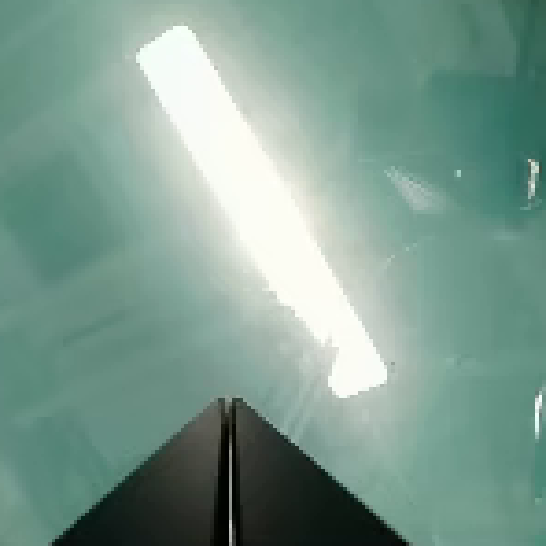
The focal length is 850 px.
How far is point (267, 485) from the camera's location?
4.90 inches

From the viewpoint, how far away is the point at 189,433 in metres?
0.146

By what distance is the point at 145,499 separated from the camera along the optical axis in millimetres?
118

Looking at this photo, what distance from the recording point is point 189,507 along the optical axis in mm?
117

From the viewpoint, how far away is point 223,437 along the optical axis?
14.5 cm

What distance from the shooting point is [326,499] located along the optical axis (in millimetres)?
119
